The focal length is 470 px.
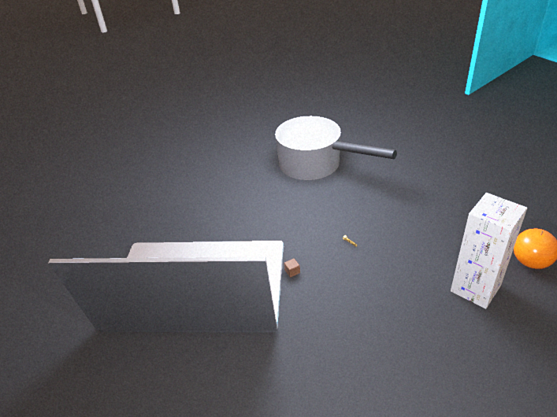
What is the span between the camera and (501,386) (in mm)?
754

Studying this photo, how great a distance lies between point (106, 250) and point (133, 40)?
4.581ft

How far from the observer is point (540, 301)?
34.40 inches

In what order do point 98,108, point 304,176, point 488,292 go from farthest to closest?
point 98,108 → point 304,176 → point 488,292

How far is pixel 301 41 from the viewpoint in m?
1.98

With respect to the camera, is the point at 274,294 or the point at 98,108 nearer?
the point at 274,294

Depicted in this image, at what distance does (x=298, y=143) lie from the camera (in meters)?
1.33

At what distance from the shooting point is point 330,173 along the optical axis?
1.23 meters

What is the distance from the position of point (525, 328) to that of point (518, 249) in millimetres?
161

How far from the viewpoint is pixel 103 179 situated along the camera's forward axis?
1290 mm

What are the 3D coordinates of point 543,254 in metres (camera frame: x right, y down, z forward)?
(0.505, 0.088, 0.888)

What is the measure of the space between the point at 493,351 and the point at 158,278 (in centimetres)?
57.9

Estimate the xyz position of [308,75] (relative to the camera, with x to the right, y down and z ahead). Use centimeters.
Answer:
(11.0, -48.6, 170.9)

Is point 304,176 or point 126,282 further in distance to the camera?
point 304,176

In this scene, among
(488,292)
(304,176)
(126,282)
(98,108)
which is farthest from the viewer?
(98,108)

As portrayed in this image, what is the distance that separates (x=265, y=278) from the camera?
74.2cm

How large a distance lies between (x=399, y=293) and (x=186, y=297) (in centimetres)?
41.0

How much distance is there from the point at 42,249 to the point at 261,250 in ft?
1.69

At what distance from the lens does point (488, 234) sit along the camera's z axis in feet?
2.55

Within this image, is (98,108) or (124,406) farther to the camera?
(98,108)

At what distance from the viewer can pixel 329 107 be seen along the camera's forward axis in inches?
59.59

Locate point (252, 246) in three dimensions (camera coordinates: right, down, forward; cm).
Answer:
(-5.7, 8.4, 102.8)

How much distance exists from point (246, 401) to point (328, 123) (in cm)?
76.5
